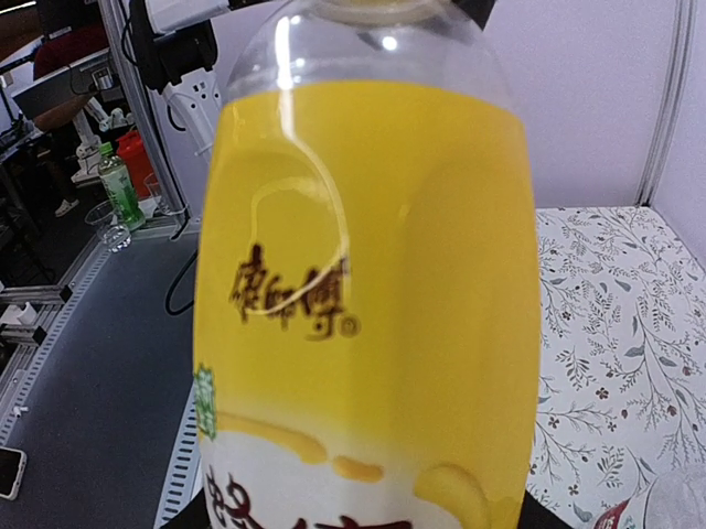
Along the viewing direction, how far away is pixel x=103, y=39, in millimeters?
612 mm
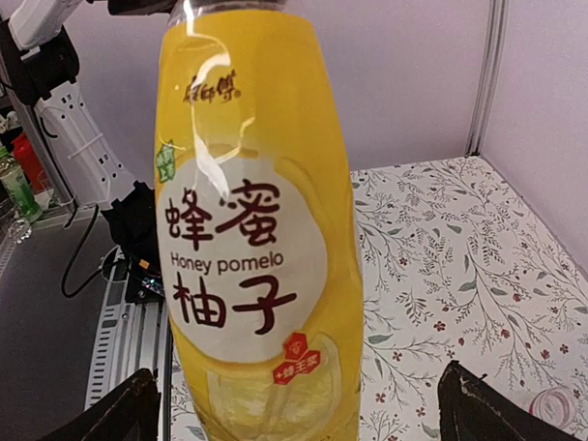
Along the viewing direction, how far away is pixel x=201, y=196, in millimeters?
74 mm
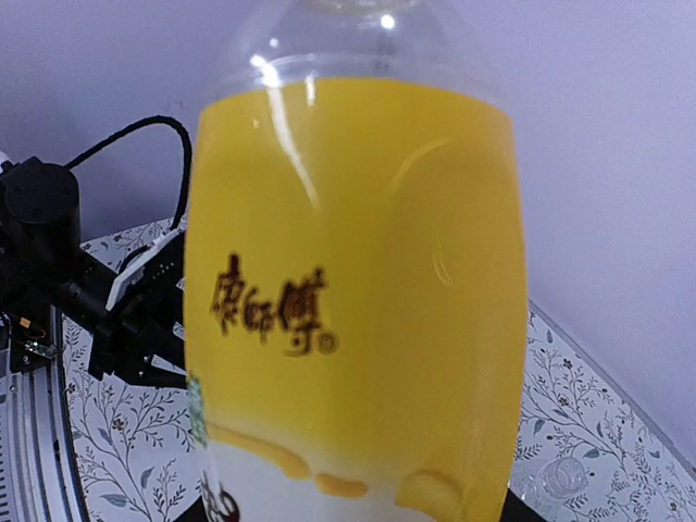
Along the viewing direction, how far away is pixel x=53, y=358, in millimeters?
390 mm
